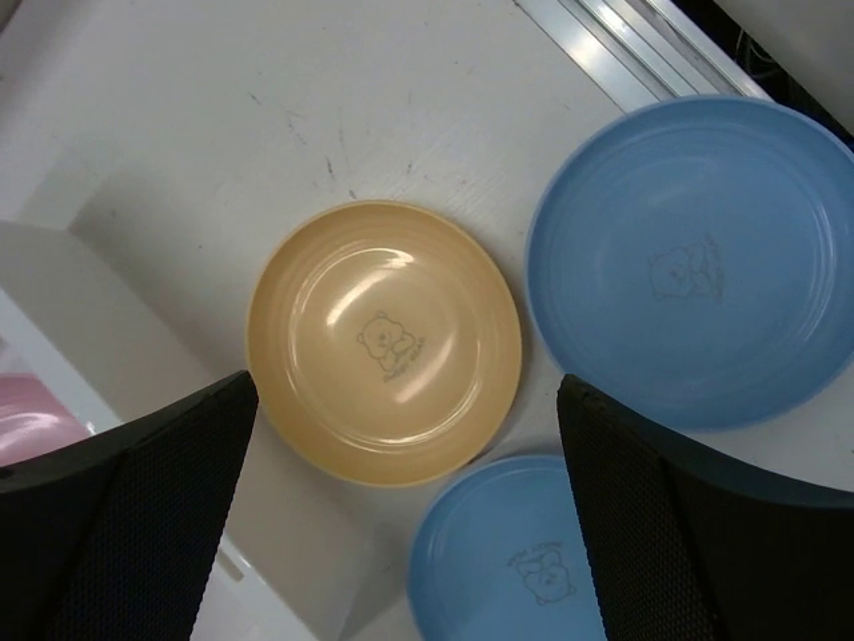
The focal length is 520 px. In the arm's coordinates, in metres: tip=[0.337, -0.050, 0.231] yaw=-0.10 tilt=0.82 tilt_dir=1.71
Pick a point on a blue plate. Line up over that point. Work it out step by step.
Blue plate: at (689, 261)
Spot straight below the gripper: (496, 324)
Offset right in the image ≈ 0.119 m
Offset up in the image ≈ 0.042 m
Image right, in the arm's axes = (cos(yaw), sin(yaw)) = (cos(-0.10), sin(-0.10)) = (0.995, -0.100)
Image up, in the arm's axes = (-sin(yaw), cos(yaw)) = (0.100, 0.995)
Move = offset right · image right + offset up · image up = 0.119 · (0.995, -0.100) + 0.042 · (0.100, 0.995) = (0.123, 0.030) m
Target = tip + move = (0.337, -0.050) + (0.123, 0.030) = (0.460, -0.020) m
Distance to move = √(0.123² + 0.030²) = 0.127 m
Lined up before the move (within 0.02 m)? 0.127 ≥ 0.02, so no
